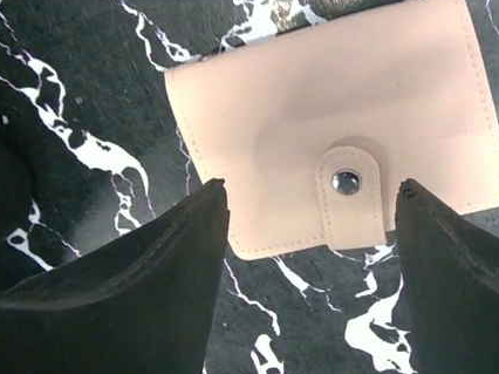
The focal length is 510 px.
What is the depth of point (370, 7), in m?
0.178
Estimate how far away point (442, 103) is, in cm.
16.8
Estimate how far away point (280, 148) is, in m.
0.178
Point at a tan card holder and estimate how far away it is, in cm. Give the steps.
Position in the image: (344, 108)
Opposite edges: (201, 176), (490, 94)
Apparent size = sqrt((490 - 201)^2 + (176 - 94)^2) = 300 px
Real size ≈ 10.3 cm
Distance = focal length * real size / apparent size = 510 * 10.3 / 300 = 17.5 cm
